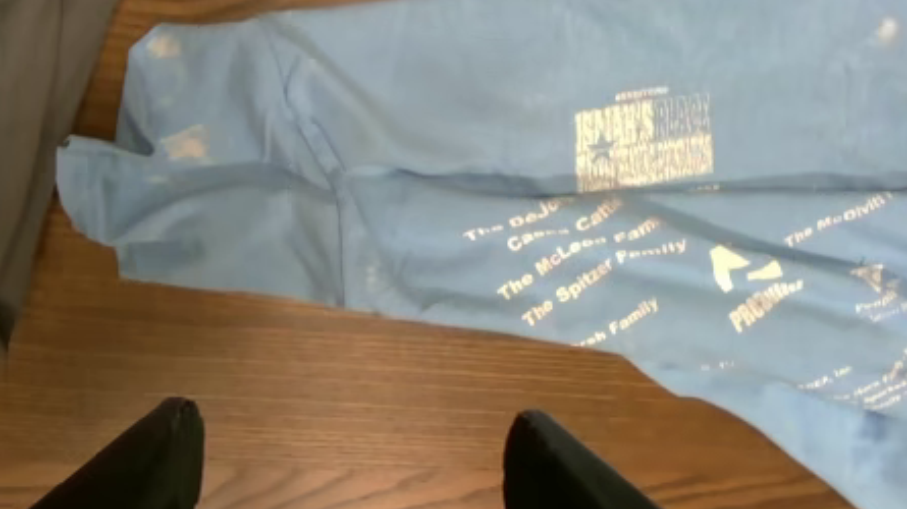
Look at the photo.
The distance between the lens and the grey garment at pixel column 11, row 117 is 0.271 metres.
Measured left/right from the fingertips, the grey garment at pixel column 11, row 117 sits 0.143 metres to the left.
